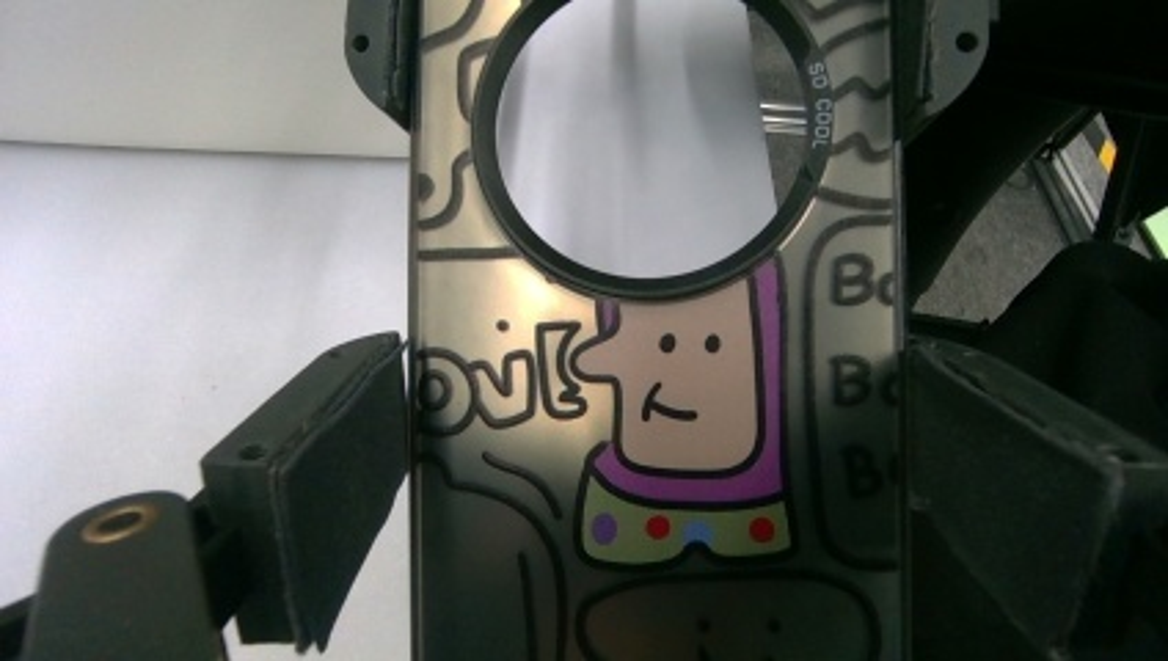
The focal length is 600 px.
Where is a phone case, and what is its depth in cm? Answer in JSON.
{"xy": [654, 494], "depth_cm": 8.8}
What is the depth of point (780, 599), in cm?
8.7
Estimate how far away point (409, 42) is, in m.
0.094
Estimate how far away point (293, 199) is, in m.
0.236
